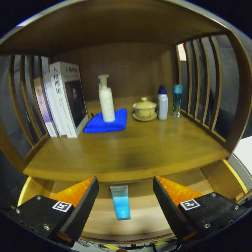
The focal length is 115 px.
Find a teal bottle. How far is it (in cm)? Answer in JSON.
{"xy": [177, 99], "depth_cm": 39.2}
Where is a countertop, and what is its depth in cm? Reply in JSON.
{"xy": [127, 154], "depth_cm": 25.5}
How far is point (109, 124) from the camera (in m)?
0.361
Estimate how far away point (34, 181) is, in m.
0.196
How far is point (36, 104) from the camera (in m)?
0.285
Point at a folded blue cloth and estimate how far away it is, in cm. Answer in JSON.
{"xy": [107, 127], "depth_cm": 36.1}
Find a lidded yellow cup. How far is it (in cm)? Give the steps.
Location: (144, 109)
Opposite edges: (133, 109), (154, 109)
Apparent size = 154 - 133 = 21 px
Actual size ≈ 7.4 cm
Distance from the camera = focal length * actual size / apparent size = 115 * 7.4 / 21 = 40.5 cm
